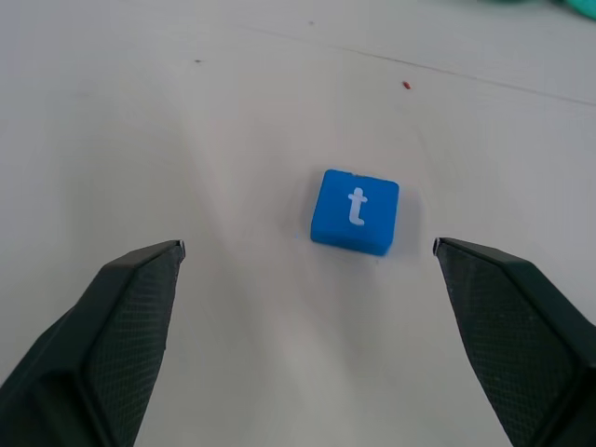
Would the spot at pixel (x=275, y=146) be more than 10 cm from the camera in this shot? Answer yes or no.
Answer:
yes
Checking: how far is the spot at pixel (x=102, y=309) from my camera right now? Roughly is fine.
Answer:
Depth: 6 cm.
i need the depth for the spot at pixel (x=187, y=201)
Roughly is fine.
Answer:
17 cm from the camera.
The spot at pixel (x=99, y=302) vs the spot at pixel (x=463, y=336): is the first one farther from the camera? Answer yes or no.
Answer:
no
